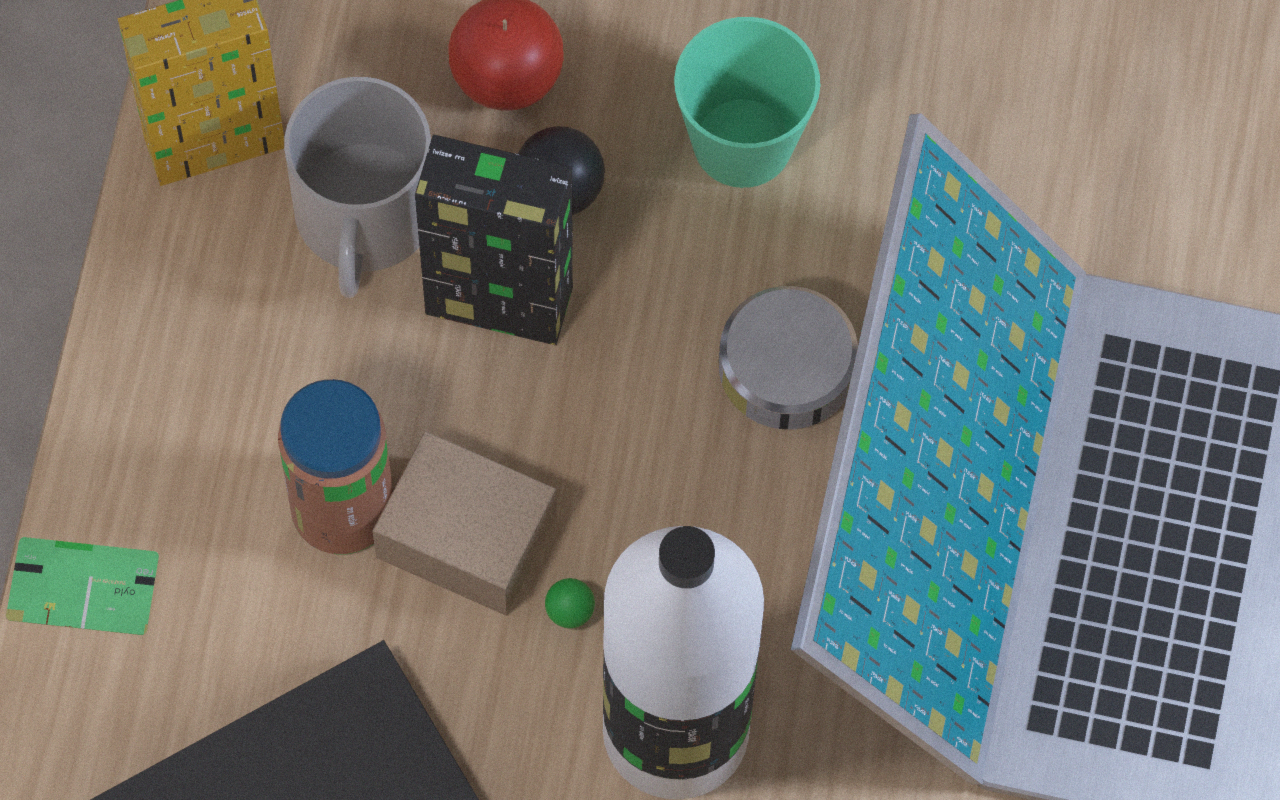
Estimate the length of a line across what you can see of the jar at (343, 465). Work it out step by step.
Actual size ≈ 6.2 cm
Edge pixels: (284, 476), (388, 457)
Size in the image = √((388 - 284)² + (476 - 457)²) = 106 px
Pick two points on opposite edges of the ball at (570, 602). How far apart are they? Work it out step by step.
Actual size ≈ 2.9 cm
Edge pixels: (570, 578), (570, 627)
Size in the image = 627 - 578 = 49 px
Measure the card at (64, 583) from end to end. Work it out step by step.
Actual size ≈ 8.6 cm
Edge pixels: (12, 578), (152, 593)
Size in the image = √((152 - 12)² + (593 - 578)²) = 141 px
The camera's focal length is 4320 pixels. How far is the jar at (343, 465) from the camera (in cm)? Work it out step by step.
Depth = focal length · actual size / size in the image = 4320 · 6.2 / 106 = 252.7 cm
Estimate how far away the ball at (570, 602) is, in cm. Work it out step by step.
Depth = focal length · actual size / size in the image = 4320 · 2.9 / 49 = 255.7 cm
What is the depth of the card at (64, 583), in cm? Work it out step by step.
Depth = focal length · actual size / size in the image = 4320 · 8.6 / 141 = 263.5 cm
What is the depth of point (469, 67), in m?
2.698
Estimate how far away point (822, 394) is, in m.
2.638
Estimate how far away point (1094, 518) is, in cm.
263.3
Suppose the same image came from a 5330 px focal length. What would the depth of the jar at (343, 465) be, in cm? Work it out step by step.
Depth = focal length · actual size / size in the image = 5330 · 6.2 / 106 = 311.8 cm
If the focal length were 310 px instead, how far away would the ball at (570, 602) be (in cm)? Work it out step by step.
Depth = focal length · actual size / size in the image = 310 · 2.9 / 49 = 18.3 cm
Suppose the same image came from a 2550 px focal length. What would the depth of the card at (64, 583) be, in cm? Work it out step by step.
Depth = focal length · actual size / size in the image = 2550 · 8.6 / 141 = 155.5 cm
